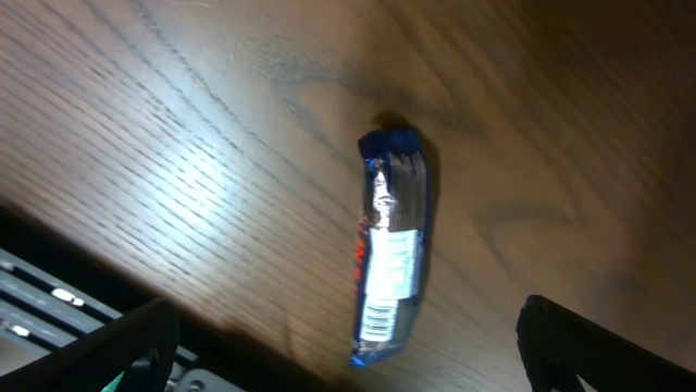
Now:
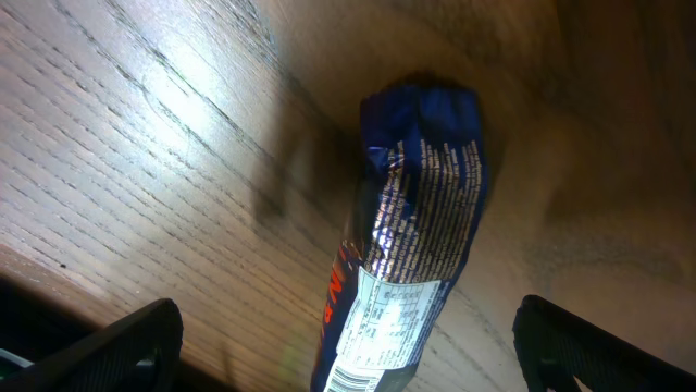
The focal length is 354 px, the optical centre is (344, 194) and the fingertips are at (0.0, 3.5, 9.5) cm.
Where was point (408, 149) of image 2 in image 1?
[383, 158]
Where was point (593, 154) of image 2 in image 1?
[487, 151]
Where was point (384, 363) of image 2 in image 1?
[396, 293]
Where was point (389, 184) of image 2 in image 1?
[378, 175]
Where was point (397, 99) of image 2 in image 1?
[376, 136]
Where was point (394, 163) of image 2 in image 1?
[378, 165]
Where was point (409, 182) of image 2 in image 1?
[387, 173]
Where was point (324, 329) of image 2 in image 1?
[357, 285]
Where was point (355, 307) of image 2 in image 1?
[372, 256]
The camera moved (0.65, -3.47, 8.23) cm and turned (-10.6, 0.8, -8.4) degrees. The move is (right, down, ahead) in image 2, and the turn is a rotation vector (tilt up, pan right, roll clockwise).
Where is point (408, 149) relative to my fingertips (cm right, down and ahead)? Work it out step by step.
Match in image 1: (383, 158)
Lens distortion: small
With the camera's turn undone = (383, 158) rotated by (10.6, -0.8, 8.4) degrees = (389, 96)
Disparity in y = 96 - 149 = -53 px
Pixels from centre = 96 - 194 = -98 px
Depth = (focal length * move down - pixels from centre * move ahead) / disparity = (354 * (-3.47) - (-98) * 8.23) / (-53) = (-1228.38 - (-806.54)) / (-53) = -421.84 / (-53) = 8.0 cm
Right of the camera = (x - centre x) * depth / focal length = (408 - 344) * 8.0 / 354 = 1.4 cm
Down from the camera = (y - centre y) * depth / focal length = (149 - 194) * 8.0 / 354 = -1.0 cm
Offset = (right, down, depth) - fingertips = (1.4, -1.0, 8.0) - (0.0, 3.5, 9.5) = (1.4, -4.5, -1.5) cm
Is that point where the fingertips would close? no
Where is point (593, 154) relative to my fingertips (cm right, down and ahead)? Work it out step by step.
Match in image 1: (487, 151)
Lens distortion: small
With the camera's turn undone = (487, 151) rotated by (10.6, -0.8, 8.4) degrees = (496, 105)
Disparity in x = 496 - 593 = -97 px
Pixels from centre = 496 - 344 = 152 px
Depth = (focal length * move right - pixels from centre * move ahead) / disparity = (354 * 0.65 - 152 * 8.23) / (-97) = (230.1 - 1250.96) / (-97) = -1020.86 / (-97) = 10.5 cm
Right of the camera = (x - centre x) * depth / focal length = (593 - 344) * 10.5 / 354 = 7.4 cm
Down from the camera = (y - centre y) * depth / focal length = (154 - 194) * 10.5 / 354 = -1.2 cm
Offset = (right, down, depth) - fingertips = (7.4, -1.2, 10.5) - (0.0, 3.5, 9.5) = (7.4, -4.7, 1.0) cm
Is that point where the fingertips would close? no
